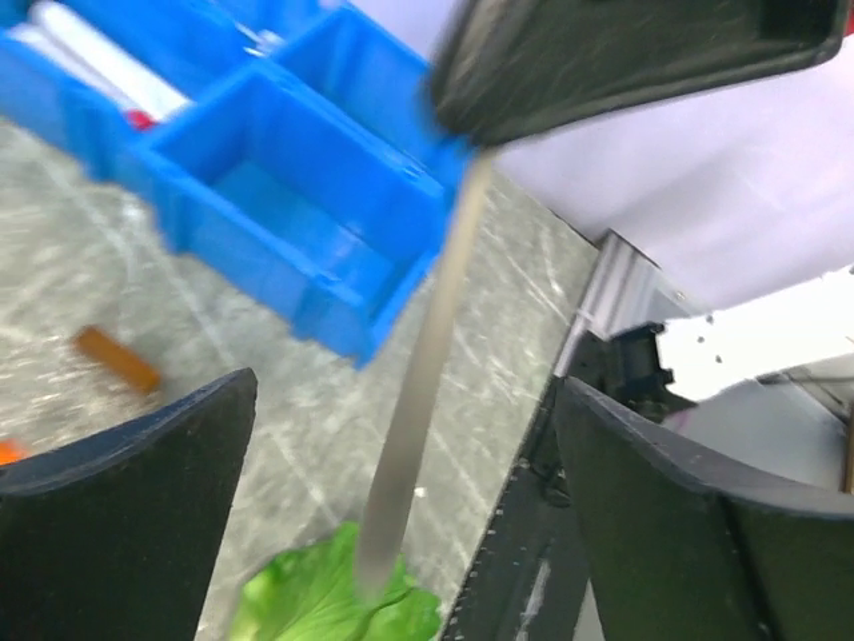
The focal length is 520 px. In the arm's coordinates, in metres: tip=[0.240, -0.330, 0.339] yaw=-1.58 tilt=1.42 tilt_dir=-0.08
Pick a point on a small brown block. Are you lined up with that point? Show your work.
Small brown block: pixel (94, 343)
Where the gripper would land if lowered vertically: (253, 532)
Error right in the image: about -0.129 m
Error up in the image: about 0.096 m
Image right, in the arm's axes = (cos(yaw), sin(yaw)) = (cos(-1.58), sin(-1.58)) = (-0.009, -1.000)
Image up, in the arm's axes = (-sin(yaw), cos(yaw)) = (1.000, -0.009)
Move = error right * image right + error up * image up = -0.129 * (-0.009, -1.000) + 0.096 * (1.000, -0.009) = (0.097, 0.128) m
New position = tip + move = (0.240, -0.330) + (0.097, 0.128) = (0.337, -0.202) m
Length of the move = sqrt(0.097^2 + 0.128^2) = 0.161 m
Lined up (within 0.02 m)? 0.161 >= 0.02, so no
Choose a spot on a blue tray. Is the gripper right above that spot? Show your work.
Blue tray: pixel (307, 174)
Where the gripper would land if lowered vertically: (253, 532)
Error right in the image: about -0.009 m, after correcting for the viewing angle (in raw pixels, the point is right of the landing spot)
Error up in the image: about 0.331 m
Image right, in the arm's axes = (cos(yaw), sin(yaw)) = (cos(-1.58), sin(-1.58)) = (-0.009, -1.000)
Image up, in the arm's axes = (-sin(yaw), cos(yaw)) = (1.000, -0.009)
Move = error right * image right + error up * image up = -0.009 * (-0.009, -1.000) + 0.331 * (1.000, -0.009) = (0.331, 0.006) m
New position = tip + move = (0.240, -0.330) + (0.331, 0.006) = (0.571, -0.324) m
Length of the move = sqrt(0.331^2 + 0.006^2) = 0.331 m
Lined up (within 0.02 m)? 0.331 >= 0.02, so no
